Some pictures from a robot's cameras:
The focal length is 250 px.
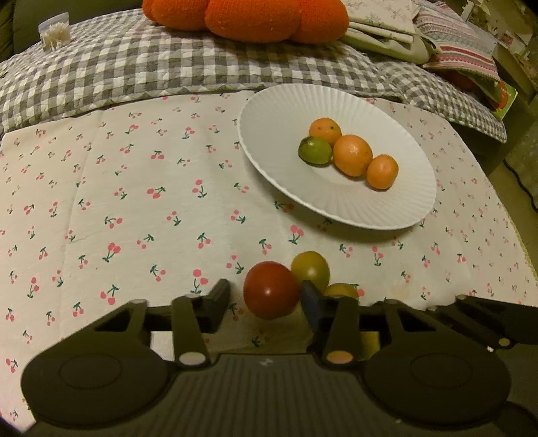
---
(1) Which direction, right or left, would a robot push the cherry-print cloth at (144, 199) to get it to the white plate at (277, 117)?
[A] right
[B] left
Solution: [A]
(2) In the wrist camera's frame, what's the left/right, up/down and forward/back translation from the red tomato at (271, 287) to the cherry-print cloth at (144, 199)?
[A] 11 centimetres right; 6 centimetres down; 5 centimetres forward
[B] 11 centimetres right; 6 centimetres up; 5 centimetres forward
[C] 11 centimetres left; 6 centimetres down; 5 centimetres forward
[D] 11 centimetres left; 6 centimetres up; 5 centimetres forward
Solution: [D]
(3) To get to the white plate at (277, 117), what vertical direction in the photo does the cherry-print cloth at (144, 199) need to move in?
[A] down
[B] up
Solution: [B]
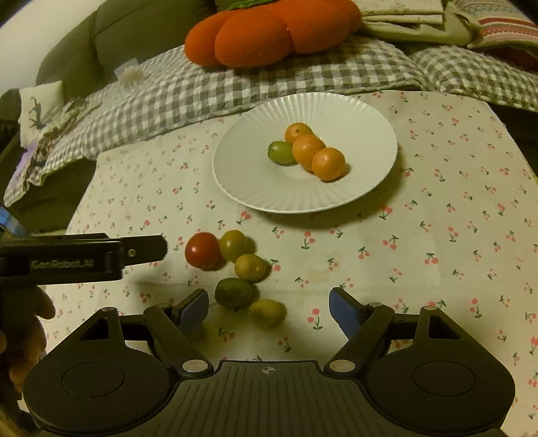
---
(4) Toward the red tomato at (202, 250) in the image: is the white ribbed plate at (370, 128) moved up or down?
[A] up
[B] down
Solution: [B]
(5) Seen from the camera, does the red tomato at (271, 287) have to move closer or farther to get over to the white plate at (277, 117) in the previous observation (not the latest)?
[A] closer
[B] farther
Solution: [B]
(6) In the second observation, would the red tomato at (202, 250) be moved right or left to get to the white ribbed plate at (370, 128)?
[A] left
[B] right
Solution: [B]
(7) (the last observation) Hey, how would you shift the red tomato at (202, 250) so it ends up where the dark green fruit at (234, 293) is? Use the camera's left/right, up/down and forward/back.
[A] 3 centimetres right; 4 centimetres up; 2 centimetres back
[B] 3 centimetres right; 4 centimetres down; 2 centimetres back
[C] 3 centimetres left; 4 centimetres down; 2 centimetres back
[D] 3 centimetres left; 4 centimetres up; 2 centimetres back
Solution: [B]
